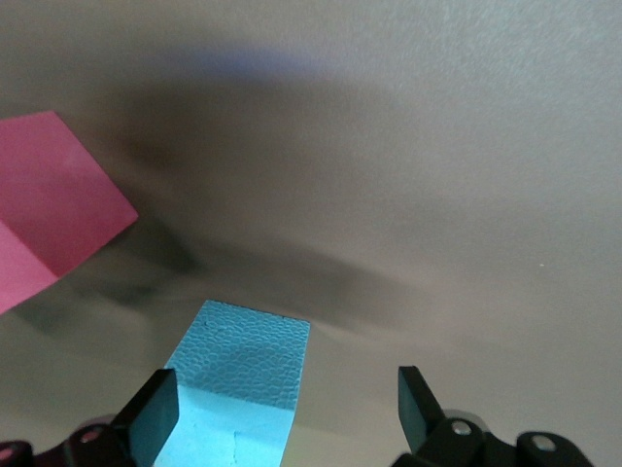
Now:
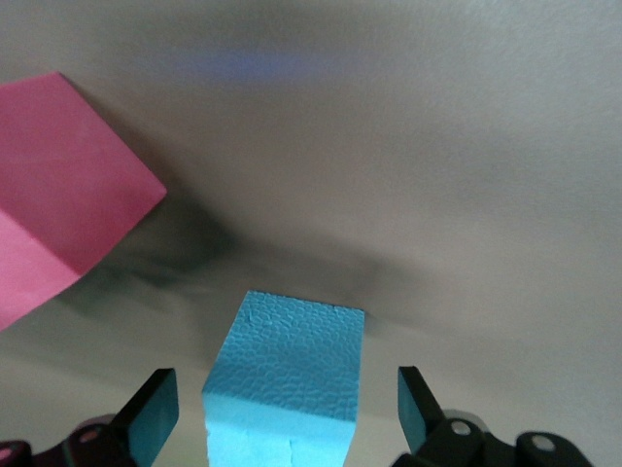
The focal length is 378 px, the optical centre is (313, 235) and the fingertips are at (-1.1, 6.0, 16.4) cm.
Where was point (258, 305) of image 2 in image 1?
[214, 312]
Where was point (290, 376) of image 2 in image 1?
[239, 371]
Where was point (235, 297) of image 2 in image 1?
[194, 308]
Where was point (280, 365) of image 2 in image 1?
[231, 362]
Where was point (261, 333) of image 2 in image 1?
[216, 335]
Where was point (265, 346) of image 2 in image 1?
[219, 346]
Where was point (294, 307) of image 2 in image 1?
[248, 316]
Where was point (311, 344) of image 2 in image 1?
[260, 347]
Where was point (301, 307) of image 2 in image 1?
[254, 316]
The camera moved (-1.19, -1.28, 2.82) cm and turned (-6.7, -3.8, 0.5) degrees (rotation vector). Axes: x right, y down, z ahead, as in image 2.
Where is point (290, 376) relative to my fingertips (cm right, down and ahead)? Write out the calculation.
Same point in image 1: (239, 371)
Lens distortion: small
Corrected for the turn = (239, 371) rotated by (6.7, 3.8, -0.5) degrees = (268, 322)
Parallax in y = 322 - 376 = -54 px
Pixels from centre = 322 - 235 = 87 px
Depth = (focal length * move down - pixels from centre * move ahead) / parallax = (378 * (-1.28) - 87 * 2.82) / (-54) = (-483.84 - 245.34) / (-54) = -729.18 / (-54) = 13.5 cm
Right of the camera = (x - centre x) * depth / focal length = (290 - 313) * 13.5 / 378 = -0.8 cm
Down from the camera = (y - centre y) * depth / focal length = (376 - 235) * 13.5 / 378 = 5.0 cm
From the fingertips = (right, down, depth) - fingertips = (-0.8, 5.0, 13.5) - (-1.1, 6.0, 16.4) = (0.3, -1.0, -2.9) cm
Between the fingers? maybe
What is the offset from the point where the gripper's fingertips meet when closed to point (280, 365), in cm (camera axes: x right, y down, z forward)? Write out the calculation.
Same point in image 1: (231, 362)
Lens distortion: small
Corrected for the turn = (231, 362) rotated by (6.7, 3.8, -0.5) degrees = (260, 314)
Parallax in y = 314 - 365 = -51 px
Pixels from centre = 314 - 235 = 79 px
Depth = (focal length * move down - pixels from centre * move ahead) / parallax = (378 * (-1.28) - 79 * 2.82) / (-51) = (-483.84 - 222.78) / (-51) = -706.62 / (-51) = 13.9 cm
Right of the camera = (x - centre x) * depth / focal length = (280 - 313) * 13.9 / 378 = -1.2 cm
Down from the camera = (y - centre y) * depth / focal length = (365 - 235) * 13.9 / 378 = 4.8 cm
From the fingertips = (right, down, depth) - fingertips = (-1.2, 4.8, 13.9) - (-1.1, 6.0, 16.4) = (-0.1, -1.2, -2.5) cm
Between the fingers? maybe
